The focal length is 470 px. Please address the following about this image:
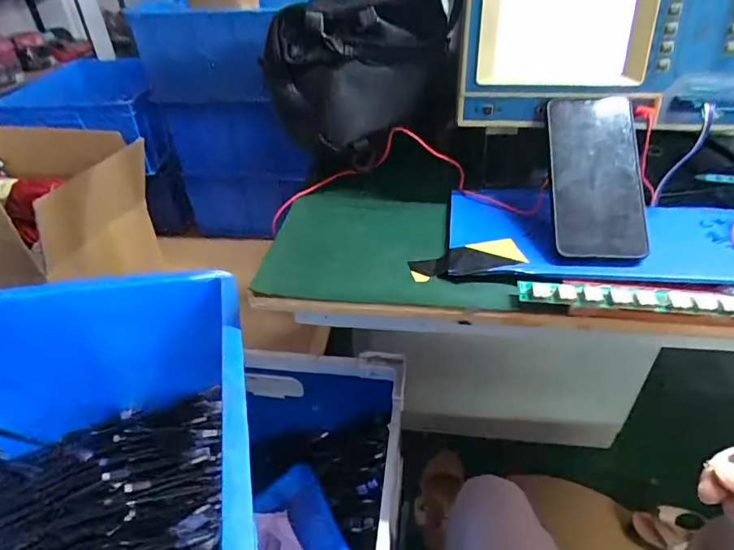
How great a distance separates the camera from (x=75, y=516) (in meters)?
0.468

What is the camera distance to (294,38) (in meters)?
0.504

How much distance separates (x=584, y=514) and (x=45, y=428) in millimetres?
927

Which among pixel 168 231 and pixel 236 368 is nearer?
pixel 236 368

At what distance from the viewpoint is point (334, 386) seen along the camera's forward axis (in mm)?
690

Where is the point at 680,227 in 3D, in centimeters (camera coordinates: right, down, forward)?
(30.1, -4.6, 45.5)

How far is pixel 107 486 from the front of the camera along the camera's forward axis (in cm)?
48.7

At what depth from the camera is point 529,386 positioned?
927mm

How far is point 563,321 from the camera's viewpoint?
1.265 feet

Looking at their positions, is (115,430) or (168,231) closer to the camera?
(115,430)

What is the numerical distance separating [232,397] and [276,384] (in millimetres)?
362

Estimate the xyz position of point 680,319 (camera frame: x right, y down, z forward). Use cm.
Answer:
(24.5, 3.5, 37.1)

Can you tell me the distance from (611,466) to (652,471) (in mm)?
72

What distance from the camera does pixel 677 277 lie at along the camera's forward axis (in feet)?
1.282

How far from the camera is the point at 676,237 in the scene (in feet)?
1.445

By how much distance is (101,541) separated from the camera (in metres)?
0.452

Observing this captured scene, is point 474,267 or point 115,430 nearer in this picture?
point 474,267

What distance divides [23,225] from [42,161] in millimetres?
268

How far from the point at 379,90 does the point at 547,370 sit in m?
0.621

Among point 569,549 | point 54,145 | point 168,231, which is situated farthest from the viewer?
point 168,231

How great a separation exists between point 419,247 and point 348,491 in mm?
378

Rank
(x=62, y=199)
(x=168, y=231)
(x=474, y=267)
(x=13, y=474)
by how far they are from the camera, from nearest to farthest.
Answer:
(x=474, y=267) < (x=13, y=474) < (x=62, y=199) < (x=168, y=231)

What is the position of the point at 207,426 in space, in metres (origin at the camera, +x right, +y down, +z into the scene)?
(-0.179, 0.170, 0.532)
